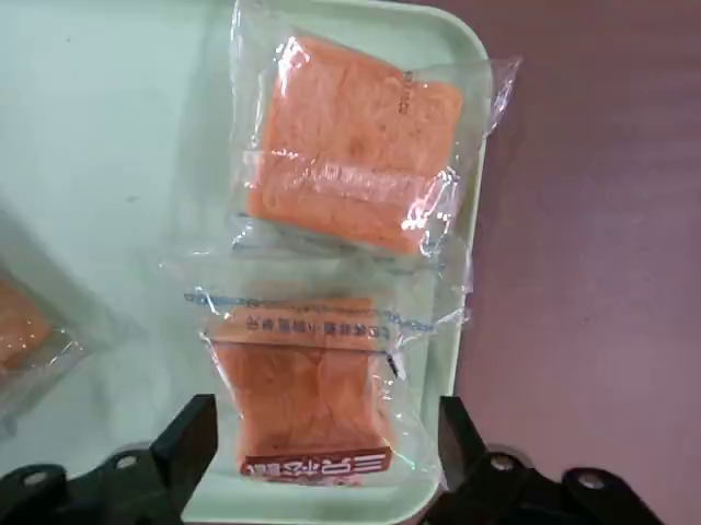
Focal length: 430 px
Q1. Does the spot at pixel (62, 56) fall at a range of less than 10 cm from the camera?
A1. No

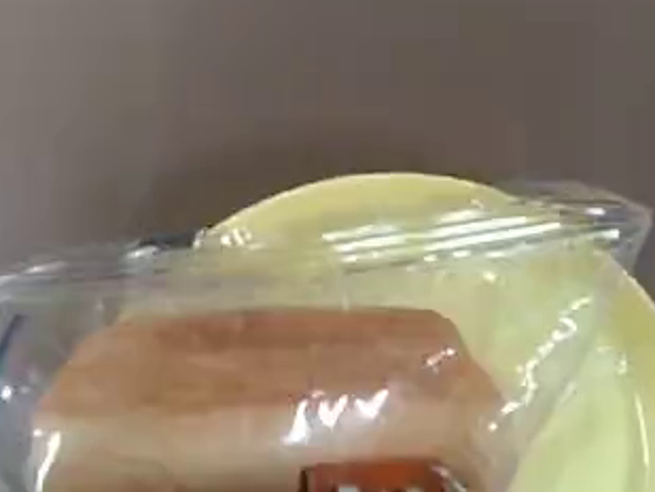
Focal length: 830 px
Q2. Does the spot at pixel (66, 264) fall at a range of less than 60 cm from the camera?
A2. Yes

